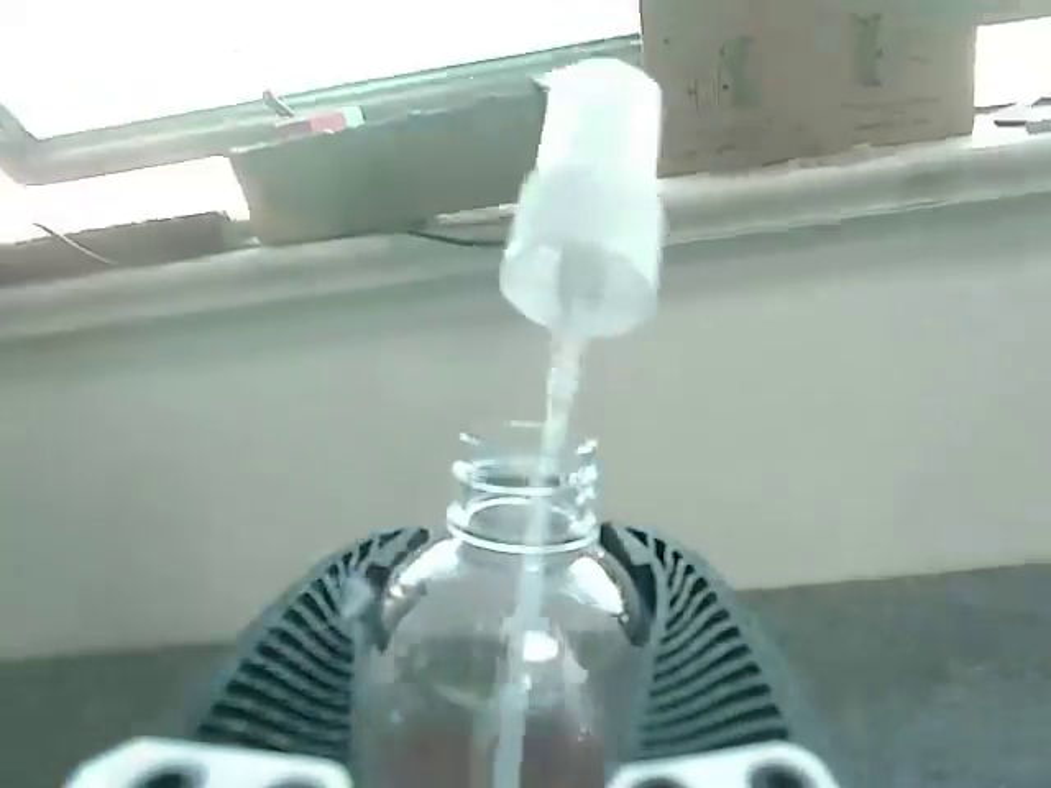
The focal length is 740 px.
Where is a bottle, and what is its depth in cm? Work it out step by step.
Location: (432, 672)
Opposite edges: (378, 604), (639, 604)
Apparent size = 639 − 378 = 261 px
True size ≈ 3.6 cm
Distance = focal length × true size ÷ apparent size = 740 × 3.6 ÷ 261 = 10.2 cm
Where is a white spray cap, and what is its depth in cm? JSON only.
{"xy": [593, 196], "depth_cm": 11.9}
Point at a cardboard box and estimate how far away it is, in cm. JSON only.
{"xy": [767, 81], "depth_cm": 43.4}
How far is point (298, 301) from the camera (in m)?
0.460
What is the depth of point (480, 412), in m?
0.479
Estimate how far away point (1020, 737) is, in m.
0.362
